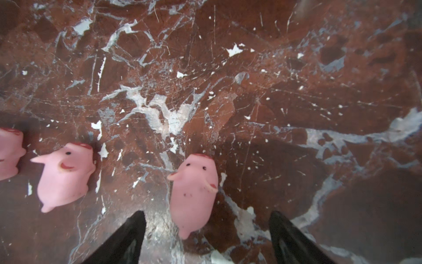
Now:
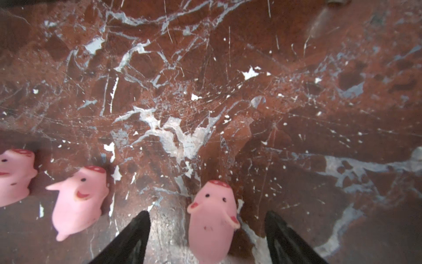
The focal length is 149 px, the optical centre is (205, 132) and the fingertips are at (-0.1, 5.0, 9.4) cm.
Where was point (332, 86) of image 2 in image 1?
[314, 61]
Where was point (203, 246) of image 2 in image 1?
[183, 212]
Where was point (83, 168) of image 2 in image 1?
[69, 143]
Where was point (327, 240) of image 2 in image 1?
[307, 210]
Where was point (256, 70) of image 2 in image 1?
[240, 47]
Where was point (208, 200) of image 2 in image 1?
[188, 168]
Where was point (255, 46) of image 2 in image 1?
[239, 24]
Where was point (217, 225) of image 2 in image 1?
[197, 192]
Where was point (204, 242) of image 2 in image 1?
[184, 209]
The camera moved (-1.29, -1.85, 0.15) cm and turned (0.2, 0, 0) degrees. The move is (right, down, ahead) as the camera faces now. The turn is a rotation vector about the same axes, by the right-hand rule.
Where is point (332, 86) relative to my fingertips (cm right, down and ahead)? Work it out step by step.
Match in image 1: (314, 61)
Lens distortion: small
With the camera's turn undone = (314, 61) rotated by (-0.2, 0, 0) degrees = (314, 62)
Disparity in y = 62 - 86 = -24 px
Pixels from centre = 62 - 132 = -70 px
Depth = (focal length · move down - pixels from centre · move ahead) / disparity = (149 · (-1.85) - (-70) · 0.15) / (-24) = (-275.65 - (-10.5)) / (-24) = -265.15 / (-24) = 11.0 cm
Right of the camera = (x - centre x) · depth / focal length = (332 - 205) · 11.0 / 149 = 9.4 cm
Down from the camera = (y - centre y) · depth / focal length = (86 - 132) · 11.0 / 149 = -3.4 cm
Offset = (right, down, depth) - fingertips = (9.4, -3.4, 11.0) - (-0.1, 5.0, 9.4) = (9.5, -8.4, 1.6) cm
Would the fingertips close on that exact spot? no
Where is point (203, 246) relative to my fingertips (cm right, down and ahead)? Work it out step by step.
Match in image 1: (183, 212)
Lens distortion: small
With the camera's turn undone = (183, 212) rotated by (-0.2, 0, 0) degrees = (183, 213)
Disparity in y = 213 - 246 = -33 px
Pixels from centre = 213 - 132 = 81 px
Depth = (focal length · move down - pixels from centre · move ahead) / disparity = (149 · (-1.85) - 81 · 0.15) / (-33) = (-275.65 - 12.15) / (-33) = -287.8 / (-33) = 8.7 cm
Right of the camera ≈ -0.1 cm
Down from the camera ≈ 6.2 cm
Offset = (right, down, depth) - fingertips = (-0.1, 6.2, 8.7) - (-0.1, 5.0, 9.4) = (0.0, 1.2, -0.7) cm
Would the fingertips close on that exact spot? yes
